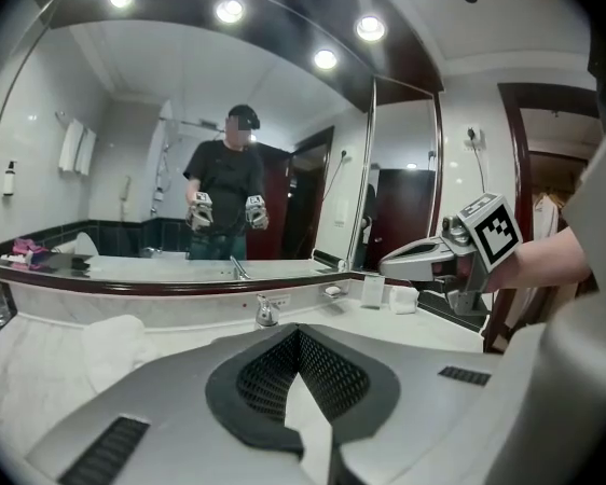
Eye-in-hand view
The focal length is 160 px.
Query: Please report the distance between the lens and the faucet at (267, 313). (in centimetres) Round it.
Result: The estimated depth of the faucet at (267, 313) from the camera is 36 cm.
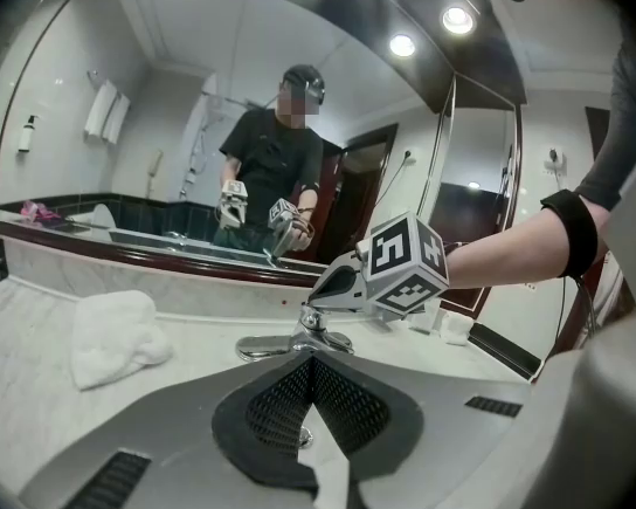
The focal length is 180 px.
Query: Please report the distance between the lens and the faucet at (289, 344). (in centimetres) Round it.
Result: The estimated depth of the faucet at (289, 344) from the camera is 32 cm.
